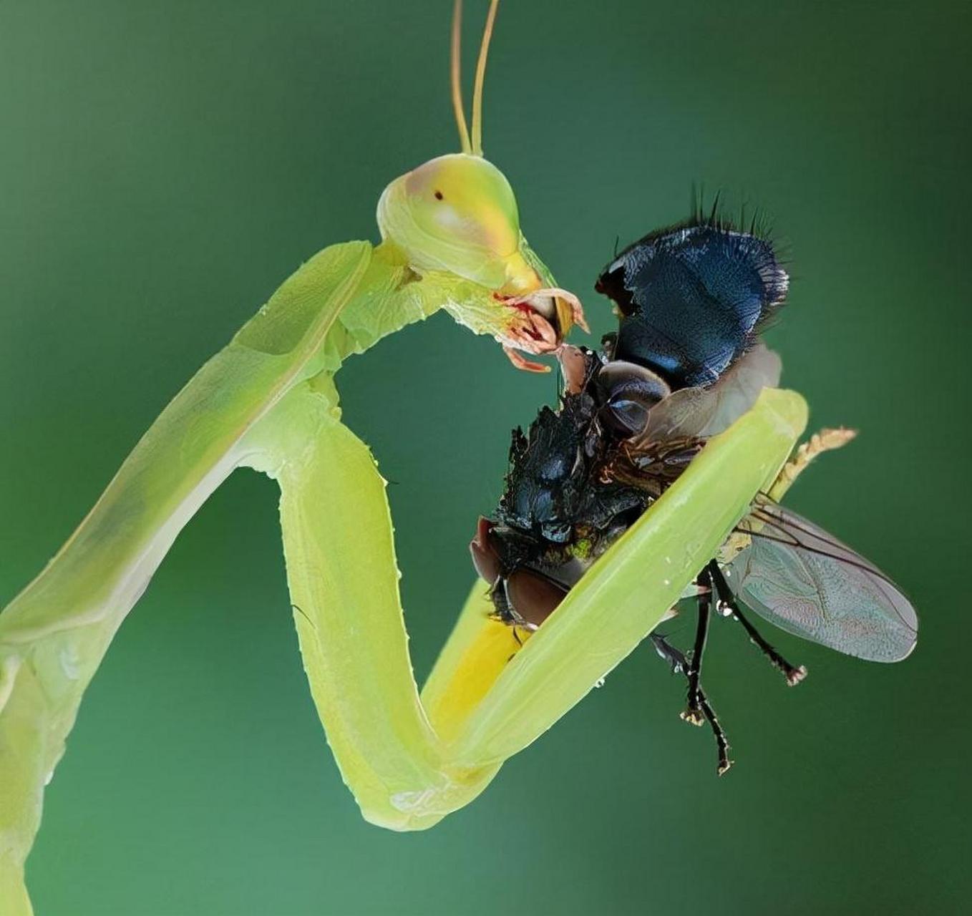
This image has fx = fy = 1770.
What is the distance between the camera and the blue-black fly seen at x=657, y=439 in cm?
4.2
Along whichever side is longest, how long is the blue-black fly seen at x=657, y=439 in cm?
1.2
